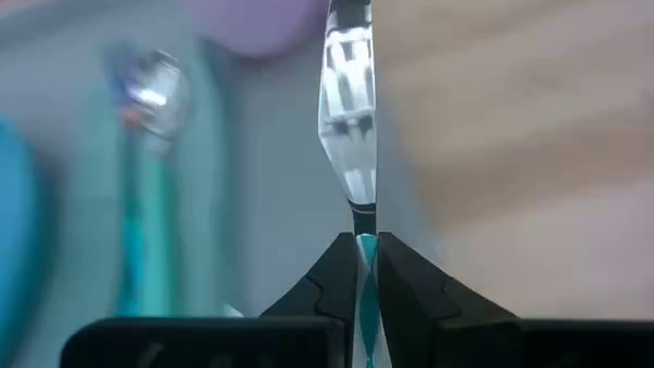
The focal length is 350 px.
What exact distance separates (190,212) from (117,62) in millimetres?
147

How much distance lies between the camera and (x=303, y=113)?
0.21m

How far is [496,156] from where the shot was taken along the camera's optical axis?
0.18 meters

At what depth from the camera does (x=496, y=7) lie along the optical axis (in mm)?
220

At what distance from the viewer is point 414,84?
0.21 metres

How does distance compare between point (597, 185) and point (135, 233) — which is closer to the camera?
point (597, 185)

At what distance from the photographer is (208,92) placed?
0.773ft

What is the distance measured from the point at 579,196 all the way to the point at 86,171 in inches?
11.26

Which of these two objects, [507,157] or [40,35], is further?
[40,35]

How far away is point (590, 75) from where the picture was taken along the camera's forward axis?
0.628 feet

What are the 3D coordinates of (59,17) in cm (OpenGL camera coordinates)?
(-22.7, 14.1, -30.0)

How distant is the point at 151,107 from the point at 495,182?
0.22 metres

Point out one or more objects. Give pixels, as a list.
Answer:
- shiny blade (350, 117)

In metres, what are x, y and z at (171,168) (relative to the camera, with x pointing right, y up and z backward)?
(-0.095, 0.010, -0.217)

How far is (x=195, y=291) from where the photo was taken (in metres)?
0.18

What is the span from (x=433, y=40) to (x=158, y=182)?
0.19 metres

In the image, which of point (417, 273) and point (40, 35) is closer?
point (417, 273)

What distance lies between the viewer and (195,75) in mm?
244
